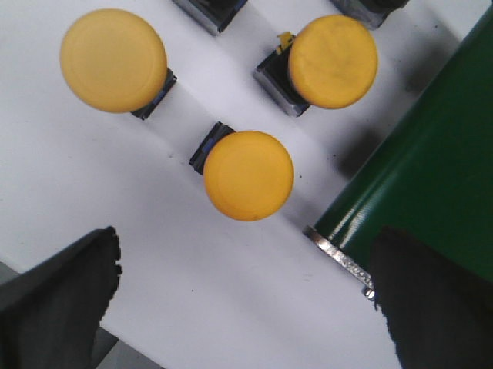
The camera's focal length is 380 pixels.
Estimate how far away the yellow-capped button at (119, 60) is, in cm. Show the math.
Physical size ≈ 3.8 cm
Opposite edges: (60, 60), (166, 60)
Size in pixels = 166 - 60 = 106 px
Depth = focal length · physical size / size in pixels = 380 · 3.8 / 106 = 13.6 cm
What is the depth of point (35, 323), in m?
0.068
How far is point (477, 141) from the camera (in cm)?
17.8
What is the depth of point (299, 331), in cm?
25.1
